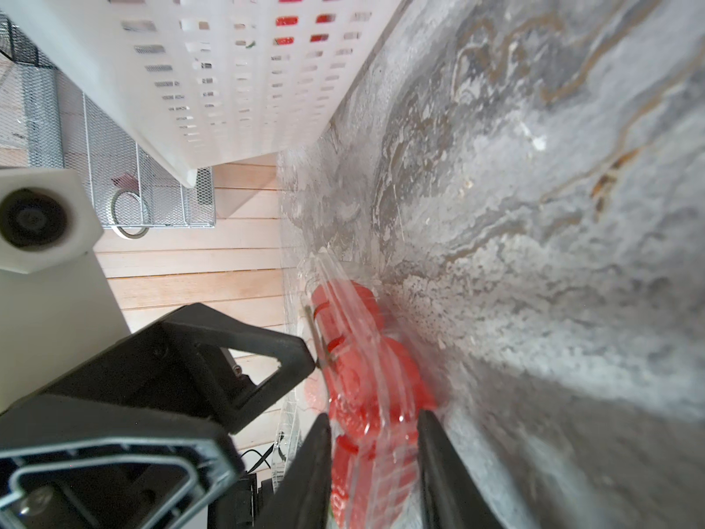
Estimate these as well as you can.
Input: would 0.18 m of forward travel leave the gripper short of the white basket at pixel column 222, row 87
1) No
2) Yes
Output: 1
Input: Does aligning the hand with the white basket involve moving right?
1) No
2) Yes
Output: 1
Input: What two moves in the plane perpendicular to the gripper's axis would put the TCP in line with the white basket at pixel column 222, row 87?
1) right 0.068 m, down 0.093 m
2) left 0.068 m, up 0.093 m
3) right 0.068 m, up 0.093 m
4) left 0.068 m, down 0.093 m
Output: 2
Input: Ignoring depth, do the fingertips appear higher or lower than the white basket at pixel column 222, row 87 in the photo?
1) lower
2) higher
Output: 1
